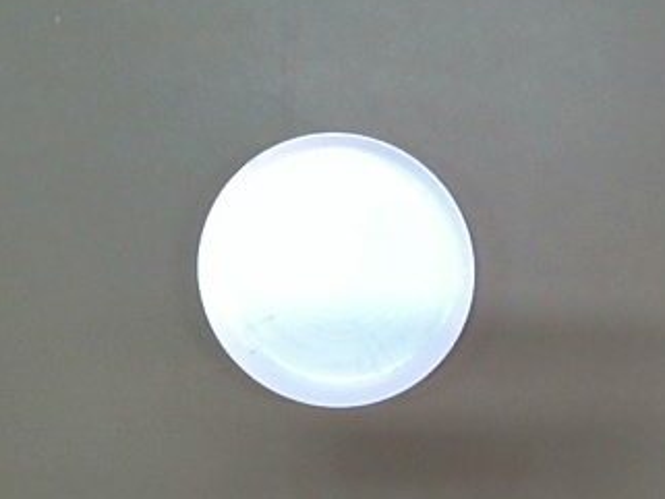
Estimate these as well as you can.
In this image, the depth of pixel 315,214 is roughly 0.552 meters.
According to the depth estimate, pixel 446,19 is 0.535 meters from the camera.
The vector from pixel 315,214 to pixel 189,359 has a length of 0.138 meters.
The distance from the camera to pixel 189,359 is 0.579 meters.
